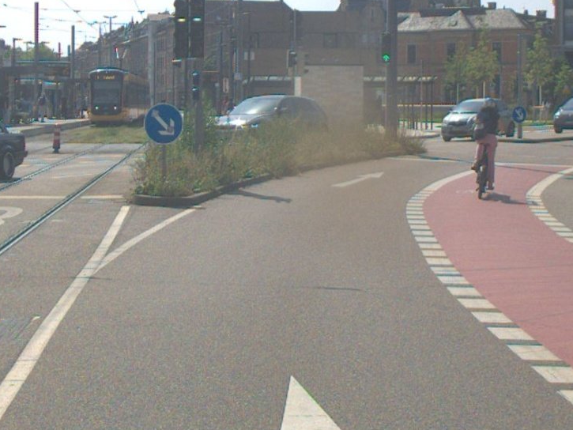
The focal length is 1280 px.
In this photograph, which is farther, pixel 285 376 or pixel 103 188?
pixel 103 188

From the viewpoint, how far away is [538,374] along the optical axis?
7.33 m

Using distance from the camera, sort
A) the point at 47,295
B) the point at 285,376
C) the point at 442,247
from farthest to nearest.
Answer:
the point at 442,247 → the point at 47,295 → the point at 285,376

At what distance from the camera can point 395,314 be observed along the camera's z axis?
9.42 metres

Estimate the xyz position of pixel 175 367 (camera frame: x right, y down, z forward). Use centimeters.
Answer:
(-63, 82, 724)

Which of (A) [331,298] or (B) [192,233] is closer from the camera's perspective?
(A) [331,298]

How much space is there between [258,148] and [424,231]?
35.0 ft

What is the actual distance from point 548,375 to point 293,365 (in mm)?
1441

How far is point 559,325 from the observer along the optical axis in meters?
9.07

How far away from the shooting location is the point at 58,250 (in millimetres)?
12729

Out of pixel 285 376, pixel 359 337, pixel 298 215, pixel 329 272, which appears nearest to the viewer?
pixel 285 376

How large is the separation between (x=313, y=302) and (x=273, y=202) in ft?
30.5

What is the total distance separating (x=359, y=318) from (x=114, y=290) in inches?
83.3

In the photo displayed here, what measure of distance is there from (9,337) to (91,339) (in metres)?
0.51

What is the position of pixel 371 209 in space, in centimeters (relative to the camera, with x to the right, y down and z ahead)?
(122, -8, 1851)

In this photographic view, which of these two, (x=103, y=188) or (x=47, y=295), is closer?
(x=47, y=295)

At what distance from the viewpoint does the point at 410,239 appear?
48.8 ft

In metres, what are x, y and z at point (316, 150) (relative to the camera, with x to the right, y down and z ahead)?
(0.68, -1.38, 29.01)

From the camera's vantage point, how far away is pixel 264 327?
8.68 meters

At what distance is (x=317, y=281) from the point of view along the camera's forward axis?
11115 millimetres

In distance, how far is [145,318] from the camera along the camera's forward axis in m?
8.83

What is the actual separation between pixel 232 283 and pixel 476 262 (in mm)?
3049

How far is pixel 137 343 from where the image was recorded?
8022mm
